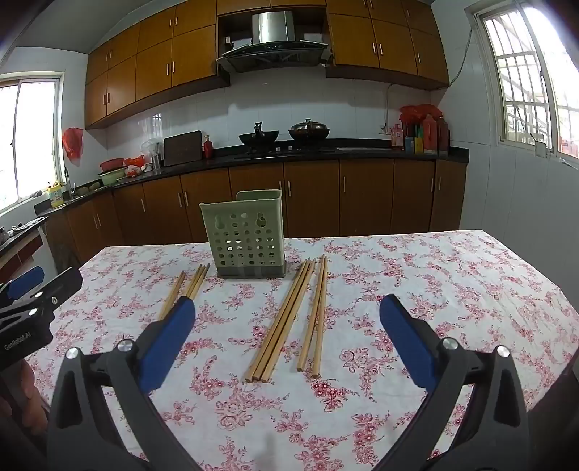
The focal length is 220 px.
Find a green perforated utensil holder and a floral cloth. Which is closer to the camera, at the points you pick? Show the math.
Green perforated utensil holder: at (244, 229), depth ≈ 35.3 cm
Floral cloth: at (473, 290), depth ≈ 28.5 cm
Comparison: 28.5 < 35.3
Closer: floral cloth
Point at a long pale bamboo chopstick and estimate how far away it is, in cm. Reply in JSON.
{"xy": [302, 267], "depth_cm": 40.6}
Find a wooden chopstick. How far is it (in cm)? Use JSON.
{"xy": [302, 360], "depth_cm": 22.1}
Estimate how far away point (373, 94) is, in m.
1.670
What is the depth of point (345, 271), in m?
0.392
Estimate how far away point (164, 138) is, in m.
1.837
